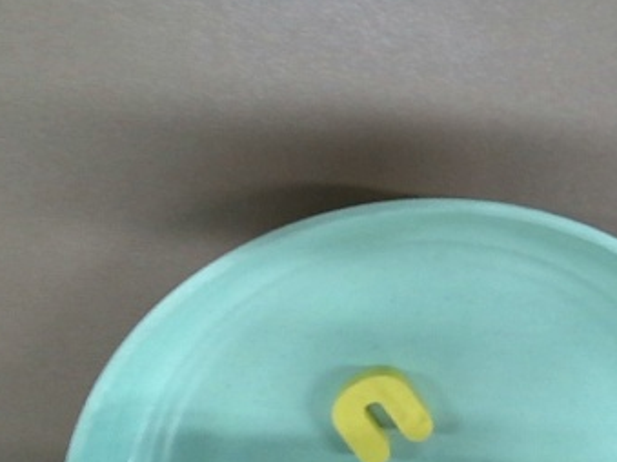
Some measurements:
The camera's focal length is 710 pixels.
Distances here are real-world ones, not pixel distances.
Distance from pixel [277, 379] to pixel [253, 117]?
about 7.1 cm
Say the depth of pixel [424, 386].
about 19.5 cm
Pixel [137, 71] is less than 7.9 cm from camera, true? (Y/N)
N
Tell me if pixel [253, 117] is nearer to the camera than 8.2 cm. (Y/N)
N
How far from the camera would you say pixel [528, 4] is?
about 17.7 cm
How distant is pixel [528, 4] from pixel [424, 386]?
about 10.5 cm
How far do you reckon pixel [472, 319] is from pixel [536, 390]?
about 2.9 cm
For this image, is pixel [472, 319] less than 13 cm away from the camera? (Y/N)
N
